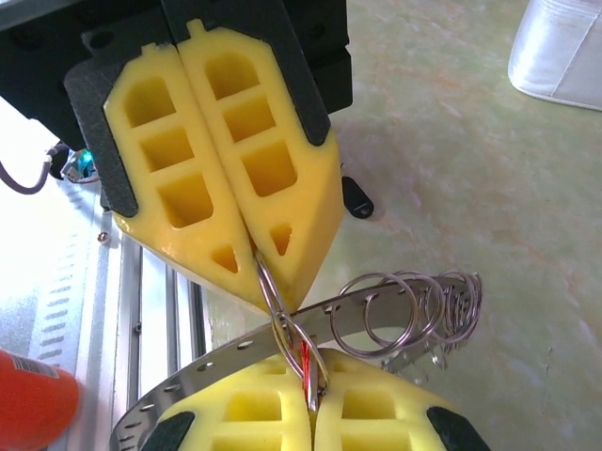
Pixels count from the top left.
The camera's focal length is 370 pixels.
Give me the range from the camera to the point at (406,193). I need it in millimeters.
That's 325 mm.
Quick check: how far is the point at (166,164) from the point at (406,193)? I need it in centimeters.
It comes to 27.0 cm.
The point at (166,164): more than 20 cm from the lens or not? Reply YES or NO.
NO
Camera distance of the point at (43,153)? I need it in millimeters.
The point at (43,153) sits about 403 mm away.
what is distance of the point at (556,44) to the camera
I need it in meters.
The camera is 0.328 m from the point at (556,44).
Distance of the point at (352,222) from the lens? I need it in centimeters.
I'd estimate 31.5 cm.
